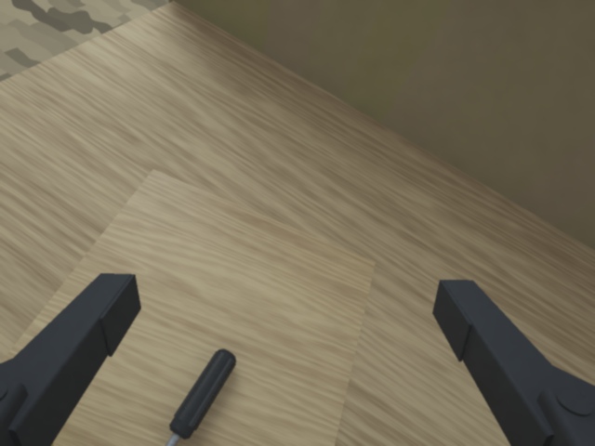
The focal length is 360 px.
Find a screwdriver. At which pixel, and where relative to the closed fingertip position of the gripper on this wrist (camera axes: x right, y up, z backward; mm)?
(201, 396), offset (-83, -135, -225)

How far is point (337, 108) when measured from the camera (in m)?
0.611

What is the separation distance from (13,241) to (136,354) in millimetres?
178

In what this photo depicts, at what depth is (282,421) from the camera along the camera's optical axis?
34.4 cm

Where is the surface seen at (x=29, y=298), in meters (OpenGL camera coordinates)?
(-0.259, -0.073, -0.349)

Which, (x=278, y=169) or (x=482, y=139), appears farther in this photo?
(x=482, y=139)

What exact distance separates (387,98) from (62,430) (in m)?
0.577

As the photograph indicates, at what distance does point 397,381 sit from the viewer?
39.2 centimetres

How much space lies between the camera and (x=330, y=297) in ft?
1.389

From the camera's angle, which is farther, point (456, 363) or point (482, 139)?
point (482, 139)

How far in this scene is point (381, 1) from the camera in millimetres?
489

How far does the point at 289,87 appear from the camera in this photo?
0.610 m

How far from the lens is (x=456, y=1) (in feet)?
1.466

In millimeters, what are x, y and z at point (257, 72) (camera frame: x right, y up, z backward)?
(-67, 255, -612)

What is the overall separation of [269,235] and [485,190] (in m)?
0.378

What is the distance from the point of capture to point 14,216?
1.269ft

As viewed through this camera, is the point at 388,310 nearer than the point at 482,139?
Yes

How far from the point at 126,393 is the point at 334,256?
0.262 metres
